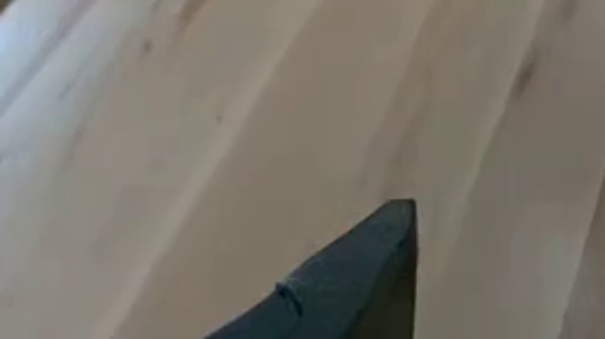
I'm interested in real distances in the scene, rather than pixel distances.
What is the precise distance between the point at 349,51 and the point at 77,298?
13.1cm

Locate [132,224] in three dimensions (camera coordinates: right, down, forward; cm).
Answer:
(-5.8, 1.9, 27.3)

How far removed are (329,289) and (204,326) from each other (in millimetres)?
181

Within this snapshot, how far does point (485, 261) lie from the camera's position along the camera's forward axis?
0.240m

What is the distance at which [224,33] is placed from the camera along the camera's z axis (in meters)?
0.303

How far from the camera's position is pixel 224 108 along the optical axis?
286 mm

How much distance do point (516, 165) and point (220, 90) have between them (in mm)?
119

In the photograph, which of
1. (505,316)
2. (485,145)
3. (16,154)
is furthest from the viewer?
(16,154)

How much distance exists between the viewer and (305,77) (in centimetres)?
28.6

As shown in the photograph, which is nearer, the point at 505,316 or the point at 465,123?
the point at 505,316

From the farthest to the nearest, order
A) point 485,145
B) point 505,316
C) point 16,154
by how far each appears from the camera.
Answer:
point 16,154 → point 485,145 → point 505,316

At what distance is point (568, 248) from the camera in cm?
23.6

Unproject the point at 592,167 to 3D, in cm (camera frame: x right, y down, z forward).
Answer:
(10.6, 0.0, 24.6)

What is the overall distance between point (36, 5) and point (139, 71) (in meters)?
0.061

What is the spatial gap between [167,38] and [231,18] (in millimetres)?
26

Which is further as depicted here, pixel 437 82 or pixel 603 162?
pixel 437 82

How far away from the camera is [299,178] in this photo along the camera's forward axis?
0.268 m

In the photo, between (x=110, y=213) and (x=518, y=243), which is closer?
(x=518, y=243)

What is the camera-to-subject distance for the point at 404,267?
89 mm

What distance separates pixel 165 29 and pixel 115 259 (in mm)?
98

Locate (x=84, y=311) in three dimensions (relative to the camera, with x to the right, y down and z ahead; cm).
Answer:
(-7.0, 4.7, 26.1)

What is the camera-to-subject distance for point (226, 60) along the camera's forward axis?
29.6cm

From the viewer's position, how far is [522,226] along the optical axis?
24.3 centimetres
